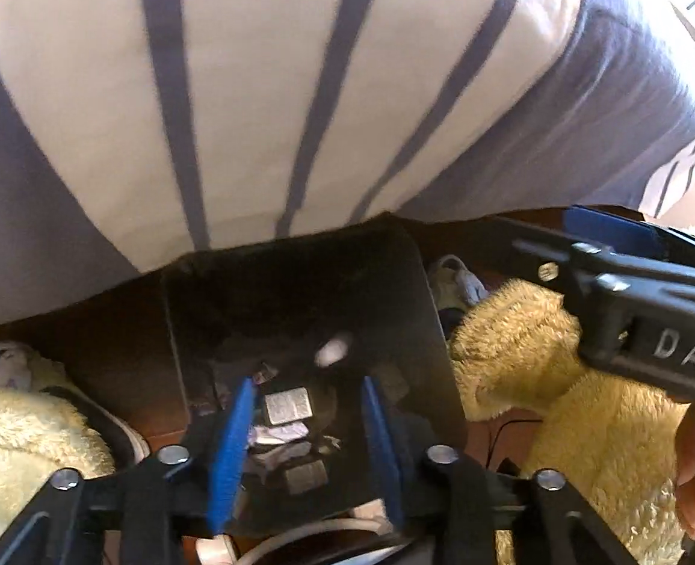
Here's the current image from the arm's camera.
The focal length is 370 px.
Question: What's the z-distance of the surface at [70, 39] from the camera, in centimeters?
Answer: ~5.6 centimeters

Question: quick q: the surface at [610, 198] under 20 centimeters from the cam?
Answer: no

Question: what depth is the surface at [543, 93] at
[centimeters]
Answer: ~14.5 centimeters

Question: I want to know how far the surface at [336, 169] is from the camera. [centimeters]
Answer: ~17.7 centimeters

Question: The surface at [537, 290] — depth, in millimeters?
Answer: ~328 millimeters

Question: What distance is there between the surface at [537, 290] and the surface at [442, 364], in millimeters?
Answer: ~136 millimeters

